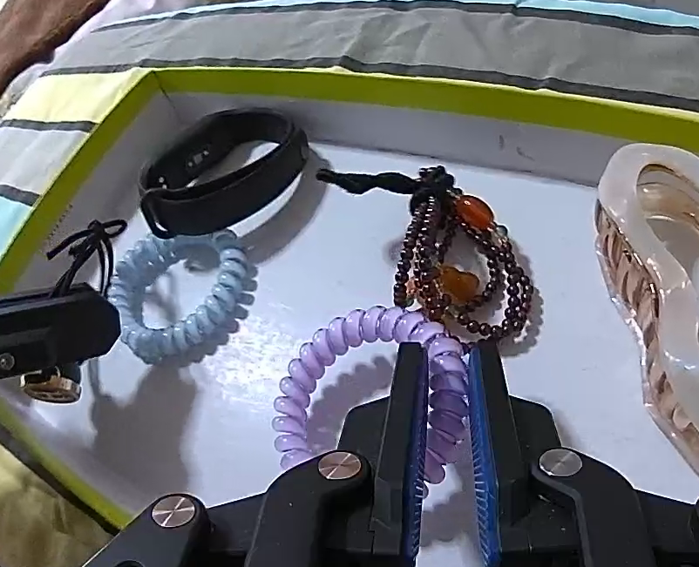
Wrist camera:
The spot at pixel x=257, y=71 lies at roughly 19.1 cm from the camera.
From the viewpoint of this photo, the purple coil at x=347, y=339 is 13.8 cm away.
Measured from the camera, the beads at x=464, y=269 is 15.4 cm away.
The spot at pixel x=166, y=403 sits 16.3 cm from the camera.
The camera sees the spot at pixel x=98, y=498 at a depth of 12.0 cm.
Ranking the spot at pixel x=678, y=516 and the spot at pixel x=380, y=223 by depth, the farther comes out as the spot at pixel x=380, y=223.
